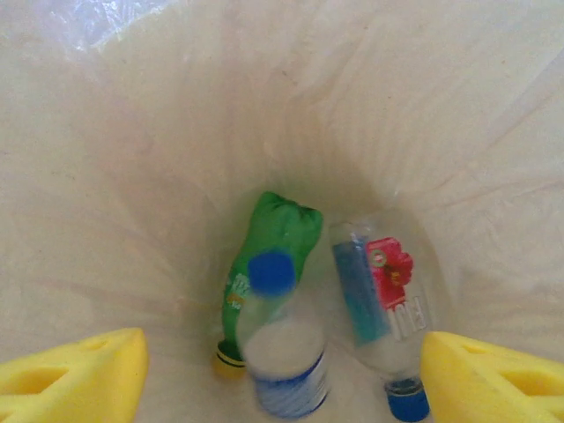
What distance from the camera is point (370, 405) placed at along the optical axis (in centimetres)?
29.1

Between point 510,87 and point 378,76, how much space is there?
0.062 metres

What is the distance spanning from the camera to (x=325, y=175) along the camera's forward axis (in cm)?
27.6

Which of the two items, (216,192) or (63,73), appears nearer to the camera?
(63,73)

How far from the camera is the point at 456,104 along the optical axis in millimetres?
157

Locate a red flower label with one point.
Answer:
(379, 291)

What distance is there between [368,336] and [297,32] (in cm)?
21.1

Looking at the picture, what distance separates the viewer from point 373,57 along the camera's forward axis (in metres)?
0.166

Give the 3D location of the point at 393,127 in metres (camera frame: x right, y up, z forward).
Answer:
(0.064, 0.050, 0.199)

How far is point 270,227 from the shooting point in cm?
28.8

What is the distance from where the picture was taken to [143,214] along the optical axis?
21.3 cm

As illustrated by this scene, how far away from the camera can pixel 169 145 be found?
7.76 inches

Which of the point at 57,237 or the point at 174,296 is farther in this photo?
the point at 174,296

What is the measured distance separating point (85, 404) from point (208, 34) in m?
0.149

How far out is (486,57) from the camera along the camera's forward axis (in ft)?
0.433

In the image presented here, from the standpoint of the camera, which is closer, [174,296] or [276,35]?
[276,35]

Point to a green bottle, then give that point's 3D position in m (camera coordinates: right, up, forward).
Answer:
[278, 229], at (-0.003, -0.012, 0.286)

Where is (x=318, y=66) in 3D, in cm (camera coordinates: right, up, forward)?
(1.9, 7.7, 18.0)

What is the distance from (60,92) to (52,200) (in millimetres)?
48

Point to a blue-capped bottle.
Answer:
(282,352)
